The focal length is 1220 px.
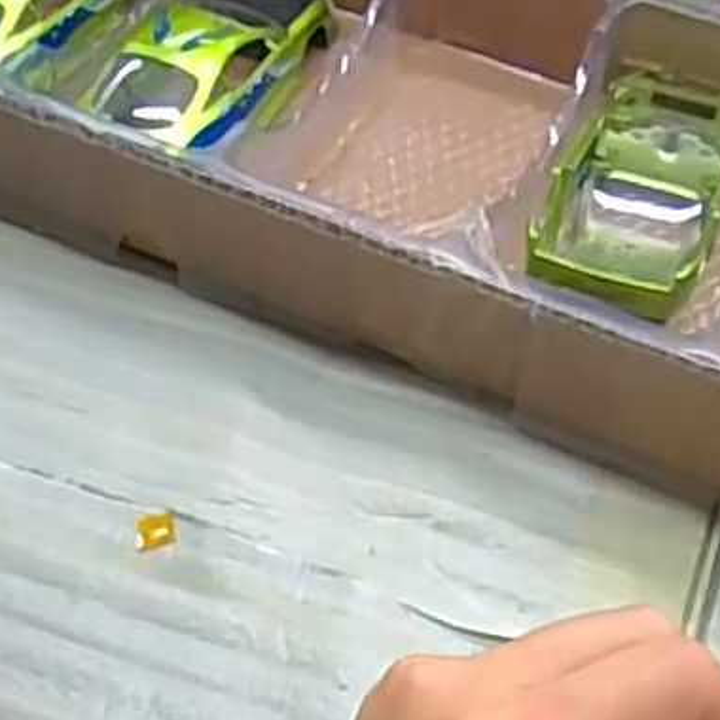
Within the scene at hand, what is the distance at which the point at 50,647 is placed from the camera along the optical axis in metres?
0.33

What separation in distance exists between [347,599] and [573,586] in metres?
0.07

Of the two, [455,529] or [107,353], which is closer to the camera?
[455,529]

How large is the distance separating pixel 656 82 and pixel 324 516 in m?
0.21

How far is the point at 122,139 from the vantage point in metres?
0.39

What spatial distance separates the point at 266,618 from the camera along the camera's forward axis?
333mm

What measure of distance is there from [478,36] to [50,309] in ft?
0.63

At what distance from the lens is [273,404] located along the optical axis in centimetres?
38.2

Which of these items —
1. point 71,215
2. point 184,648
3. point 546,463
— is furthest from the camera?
point 71,215

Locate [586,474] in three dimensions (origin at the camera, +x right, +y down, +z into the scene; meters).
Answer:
(0.069, 0.035, 0.366)

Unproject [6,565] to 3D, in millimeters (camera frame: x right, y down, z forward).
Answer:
(-101, 59, 346)

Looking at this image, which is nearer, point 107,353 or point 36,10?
point 107,353

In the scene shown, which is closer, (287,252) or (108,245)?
(287,252)

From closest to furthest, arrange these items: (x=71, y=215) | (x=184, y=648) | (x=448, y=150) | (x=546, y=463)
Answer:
(x=184, y=648)
(x=546, y=463)
(x=71, y=215)
(x=448, y=150)

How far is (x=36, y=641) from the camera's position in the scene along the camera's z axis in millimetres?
332

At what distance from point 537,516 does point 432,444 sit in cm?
3.9

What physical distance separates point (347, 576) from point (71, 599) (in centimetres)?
7.8

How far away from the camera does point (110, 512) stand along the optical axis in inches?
14.07

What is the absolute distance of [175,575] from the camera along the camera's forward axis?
1.126 feet

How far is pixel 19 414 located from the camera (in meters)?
0.38

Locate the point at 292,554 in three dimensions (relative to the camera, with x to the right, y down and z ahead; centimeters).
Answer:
(-1.9, 5.6, 34.6)

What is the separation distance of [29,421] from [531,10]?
0.23 m

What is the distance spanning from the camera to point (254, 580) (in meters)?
0.34
